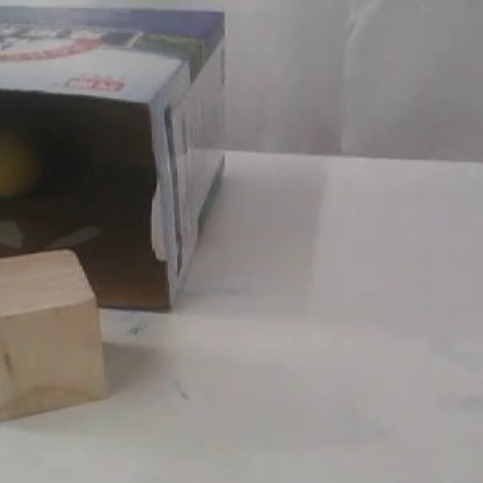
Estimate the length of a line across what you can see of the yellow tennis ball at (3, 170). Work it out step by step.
True size ≈ 5.3 cm
Endpoints: (3, 127), (3, 197)
Apparent size = 197 − 127 = 70 px
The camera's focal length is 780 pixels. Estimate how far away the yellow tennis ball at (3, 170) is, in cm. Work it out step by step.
Depth = focal length × true size ÷ apparent size = 780 × 5.3 ÷ 70 = 59.1 cm
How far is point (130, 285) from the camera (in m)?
0.498
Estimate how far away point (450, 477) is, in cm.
35.9
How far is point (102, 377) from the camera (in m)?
0.400
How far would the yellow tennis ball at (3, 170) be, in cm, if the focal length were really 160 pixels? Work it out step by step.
Depth = focal length × true size ÷ apparent size = 160 × 5.3 ÷ 70 = 12.1 cm
